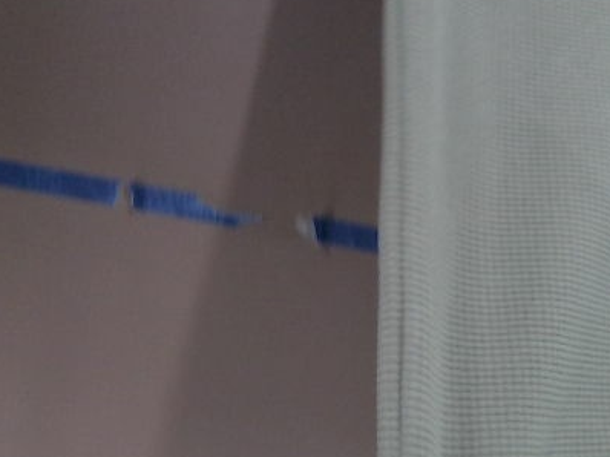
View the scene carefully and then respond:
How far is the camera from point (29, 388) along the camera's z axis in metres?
0.27

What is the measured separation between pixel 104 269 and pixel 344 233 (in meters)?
0.09

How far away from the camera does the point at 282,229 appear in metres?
0.27

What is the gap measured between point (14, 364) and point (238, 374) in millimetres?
82

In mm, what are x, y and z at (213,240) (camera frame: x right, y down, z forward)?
(-34, 5, 272)

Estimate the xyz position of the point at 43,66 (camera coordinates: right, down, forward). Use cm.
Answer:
(-9.3, -5.7, 26.8)

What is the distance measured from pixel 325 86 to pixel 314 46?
1.5cm

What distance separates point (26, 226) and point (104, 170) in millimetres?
35

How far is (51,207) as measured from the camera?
270mm

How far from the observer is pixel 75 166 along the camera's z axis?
0.885ft

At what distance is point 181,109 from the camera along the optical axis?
10.63 inches

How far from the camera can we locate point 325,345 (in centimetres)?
27.4

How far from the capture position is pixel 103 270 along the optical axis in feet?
0.89

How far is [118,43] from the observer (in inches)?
10.58

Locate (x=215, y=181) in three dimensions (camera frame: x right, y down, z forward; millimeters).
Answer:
(-33, -17, 271)

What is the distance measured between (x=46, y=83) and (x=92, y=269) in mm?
68

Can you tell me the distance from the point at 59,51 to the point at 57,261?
75 mm

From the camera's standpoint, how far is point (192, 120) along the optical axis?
27.0 cm
